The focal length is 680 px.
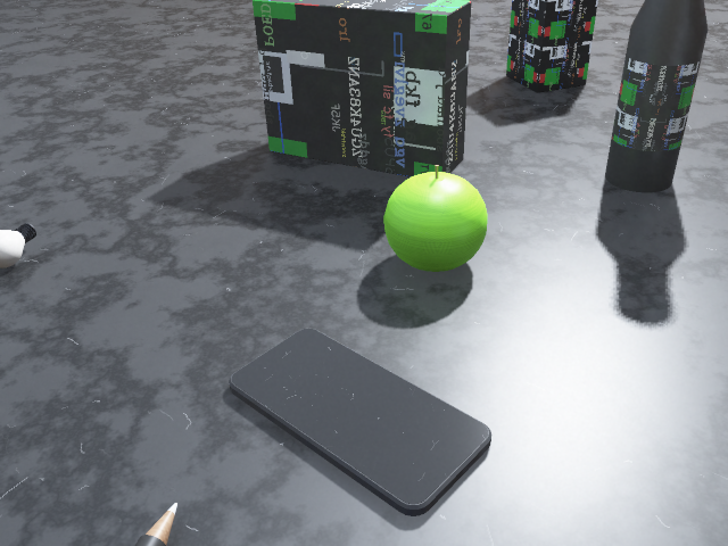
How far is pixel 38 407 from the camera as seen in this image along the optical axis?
1.352 ft

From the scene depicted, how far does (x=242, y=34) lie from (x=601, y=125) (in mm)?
658

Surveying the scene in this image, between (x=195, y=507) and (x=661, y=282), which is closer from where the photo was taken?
(x=195, y=507)

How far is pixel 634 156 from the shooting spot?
1.997ft

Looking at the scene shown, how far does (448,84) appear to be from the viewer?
1.997 ft

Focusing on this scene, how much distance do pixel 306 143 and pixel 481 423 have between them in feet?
1.343

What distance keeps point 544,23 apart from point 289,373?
59.3 cm

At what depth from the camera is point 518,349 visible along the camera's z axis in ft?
1.453

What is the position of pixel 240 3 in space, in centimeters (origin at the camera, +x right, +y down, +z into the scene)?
(-24.6, -53.7, 136.5)

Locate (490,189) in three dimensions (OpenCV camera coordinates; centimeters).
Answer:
(11.8, -7.8, 63.8)

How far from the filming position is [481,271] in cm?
52.2

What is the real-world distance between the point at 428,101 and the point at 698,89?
436 millimetres

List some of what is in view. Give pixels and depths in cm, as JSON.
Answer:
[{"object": "phone", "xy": [363, 419], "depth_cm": 38.4}, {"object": "box", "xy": [366, 81], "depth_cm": 63.4}, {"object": "bulb", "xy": [14, 243], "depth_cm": 53.8}]

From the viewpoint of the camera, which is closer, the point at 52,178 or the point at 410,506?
the point at 410,506

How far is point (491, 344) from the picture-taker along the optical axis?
1.471 feet

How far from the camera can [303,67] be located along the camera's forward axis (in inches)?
25.93

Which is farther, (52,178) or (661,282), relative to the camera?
(52,178)

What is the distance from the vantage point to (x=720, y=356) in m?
0.431
